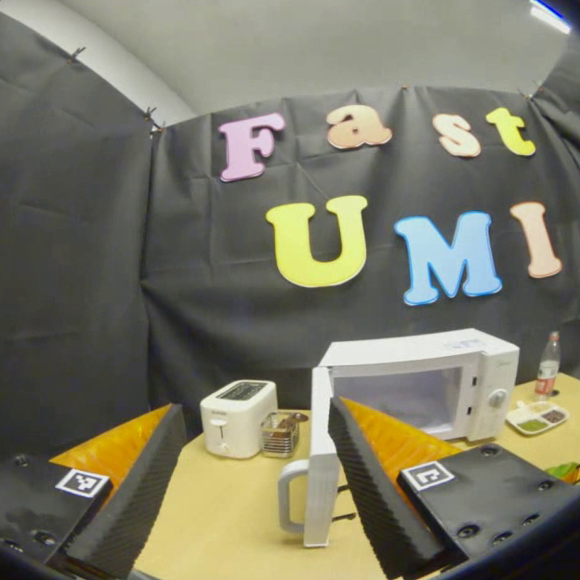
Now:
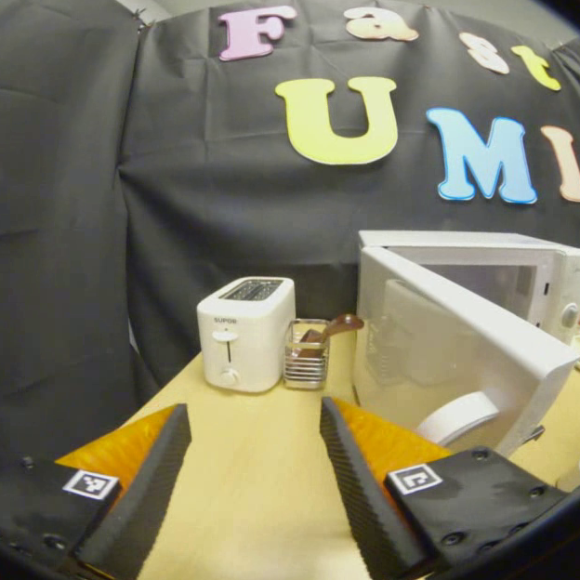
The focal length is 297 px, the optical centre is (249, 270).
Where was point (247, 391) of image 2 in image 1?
[236, 457]
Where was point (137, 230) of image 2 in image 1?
[156, 337]
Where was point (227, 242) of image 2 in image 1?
[228, 350]
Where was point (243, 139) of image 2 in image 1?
[241, 265]
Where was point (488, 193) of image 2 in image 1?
[451, 293]
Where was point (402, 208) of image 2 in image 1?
[372, 318]
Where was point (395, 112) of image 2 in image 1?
[365, 231]
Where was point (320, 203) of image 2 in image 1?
[302, 317]
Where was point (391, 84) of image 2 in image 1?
[363, 201]
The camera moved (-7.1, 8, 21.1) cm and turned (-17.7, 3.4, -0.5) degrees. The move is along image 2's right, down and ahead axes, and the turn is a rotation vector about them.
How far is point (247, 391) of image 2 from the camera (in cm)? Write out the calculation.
Match in image 1: (236, 457)
Lens distortion: too large to triangulate
Depth by eye ≈ 49.3 cm
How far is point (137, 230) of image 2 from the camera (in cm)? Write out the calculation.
Match in image 1: (156, 337)
Lens distortion: too large to triangulate
Depth by eye ≈ 84.5 cm
